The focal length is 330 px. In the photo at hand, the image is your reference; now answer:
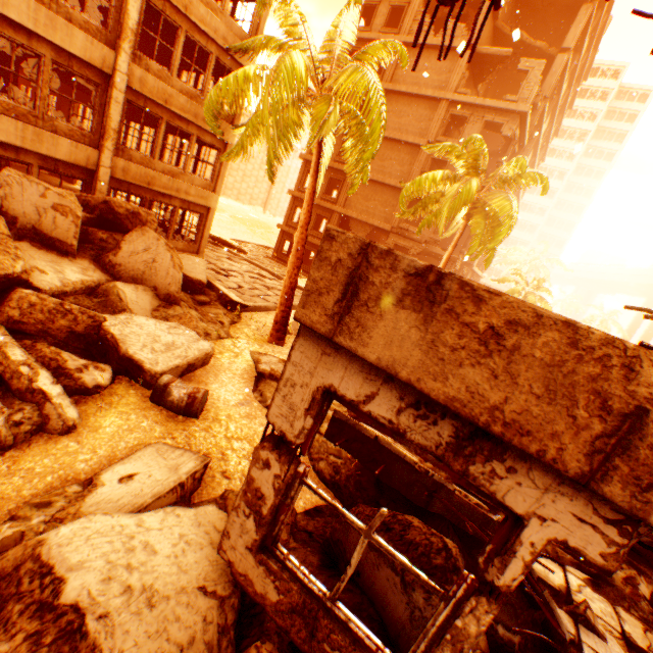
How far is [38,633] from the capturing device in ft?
7.49

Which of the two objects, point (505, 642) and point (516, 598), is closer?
point (505, 642)

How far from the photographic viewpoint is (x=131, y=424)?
5184 mm

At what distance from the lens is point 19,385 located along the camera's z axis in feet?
15.4

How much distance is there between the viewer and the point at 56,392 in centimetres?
487

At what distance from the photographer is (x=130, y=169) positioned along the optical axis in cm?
1216

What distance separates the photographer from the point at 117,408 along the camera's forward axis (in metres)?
5.42

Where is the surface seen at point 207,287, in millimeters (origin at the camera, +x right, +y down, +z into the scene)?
(-4281, -1415, 11758)

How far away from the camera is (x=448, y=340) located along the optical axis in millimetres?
1788

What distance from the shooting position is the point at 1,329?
4918mm

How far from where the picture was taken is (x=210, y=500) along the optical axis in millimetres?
4574

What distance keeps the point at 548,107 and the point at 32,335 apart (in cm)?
3724

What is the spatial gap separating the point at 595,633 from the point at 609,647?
144 millimetres

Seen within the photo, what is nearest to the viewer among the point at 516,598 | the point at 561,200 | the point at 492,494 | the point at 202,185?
the point at 492,494

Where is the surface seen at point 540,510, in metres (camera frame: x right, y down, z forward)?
(1.12, 0.97, 1.71)

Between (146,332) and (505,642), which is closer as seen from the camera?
(505,642)

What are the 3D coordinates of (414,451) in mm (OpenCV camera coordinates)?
(563, 797, 2082)

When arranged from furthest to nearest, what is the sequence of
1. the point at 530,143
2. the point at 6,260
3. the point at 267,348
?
the point at 530,143 > the point at 267,348 > the point at 6,260

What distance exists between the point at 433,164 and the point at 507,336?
93.0 feet

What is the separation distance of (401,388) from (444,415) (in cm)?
29

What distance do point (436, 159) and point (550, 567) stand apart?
81.0ft

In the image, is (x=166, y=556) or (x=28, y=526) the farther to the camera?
(x=28, y=526)

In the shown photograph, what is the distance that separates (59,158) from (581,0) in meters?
33.2
